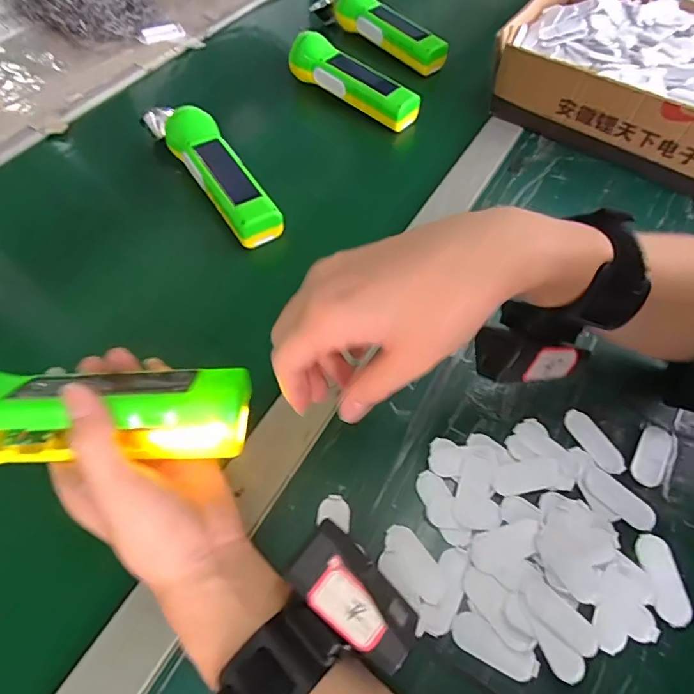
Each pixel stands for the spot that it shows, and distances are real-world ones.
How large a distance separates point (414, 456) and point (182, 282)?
0.471 m

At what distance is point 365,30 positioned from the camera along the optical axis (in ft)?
1.977

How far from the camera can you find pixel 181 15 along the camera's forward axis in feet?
2.060

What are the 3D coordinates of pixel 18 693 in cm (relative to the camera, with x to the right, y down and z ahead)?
(-31.4, 33.1, 43.7)

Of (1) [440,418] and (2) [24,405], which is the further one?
(1) [440,418]

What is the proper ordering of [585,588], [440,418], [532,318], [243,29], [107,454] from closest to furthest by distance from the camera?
1. [107,454]
2. [532,318]
3. [585,588]
4. [440,418]
5. [243,29]

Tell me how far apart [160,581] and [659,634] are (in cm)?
28.4

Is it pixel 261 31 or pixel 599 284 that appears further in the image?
pixel 261 31

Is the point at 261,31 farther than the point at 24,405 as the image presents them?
Yes

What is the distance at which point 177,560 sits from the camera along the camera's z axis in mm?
222

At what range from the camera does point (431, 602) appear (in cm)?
27.1

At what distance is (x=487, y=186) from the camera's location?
1.589ft

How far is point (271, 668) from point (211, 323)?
54.7 cm

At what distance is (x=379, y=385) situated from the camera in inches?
9.13

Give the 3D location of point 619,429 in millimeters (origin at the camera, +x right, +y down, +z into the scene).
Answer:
(204, 62, 341)

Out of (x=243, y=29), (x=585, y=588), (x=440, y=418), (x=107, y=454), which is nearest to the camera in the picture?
(x=107, y=454)

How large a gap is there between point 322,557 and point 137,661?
0.429 feet

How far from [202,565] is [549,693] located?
204mm

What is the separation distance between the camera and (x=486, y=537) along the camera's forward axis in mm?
290

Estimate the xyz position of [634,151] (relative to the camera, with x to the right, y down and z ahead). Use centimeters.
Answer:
(29.8, -20.2, 47.4)

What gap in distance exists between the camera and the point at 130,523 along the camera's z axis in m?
0.216

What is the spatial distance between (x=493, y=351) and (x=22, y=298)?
2.014 feet

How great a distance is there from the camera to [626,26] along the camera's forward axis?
1.717 ft
